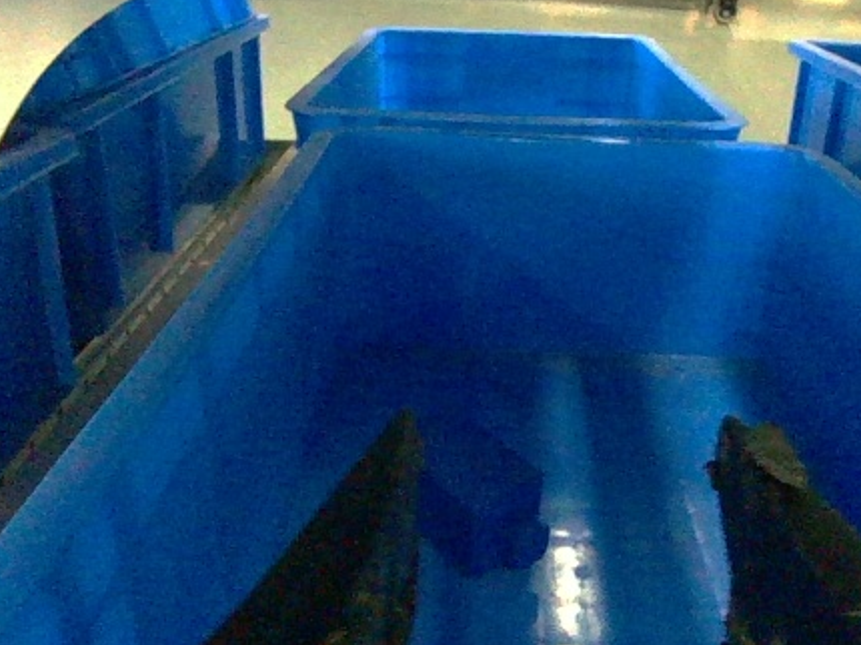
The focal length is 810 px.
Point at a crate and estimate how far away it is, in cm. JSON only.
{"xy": [591, 85], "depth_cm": 94.7}
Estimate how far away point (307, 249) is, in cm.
42.5
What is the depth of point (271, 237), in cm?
35.1
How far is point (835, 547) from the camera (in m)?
0.075
